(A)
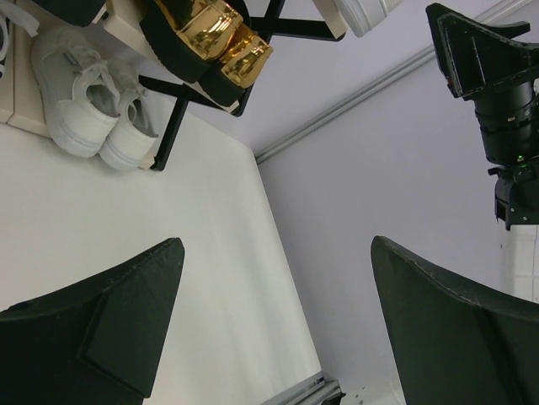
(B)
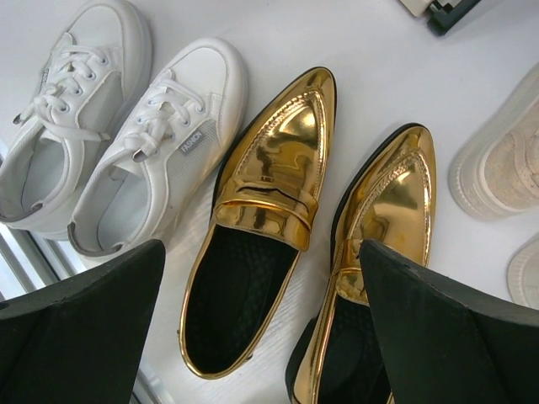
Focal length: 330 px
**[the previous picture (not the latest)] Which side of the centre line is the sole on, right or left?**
left

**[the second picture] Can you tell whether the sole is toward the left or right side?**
right

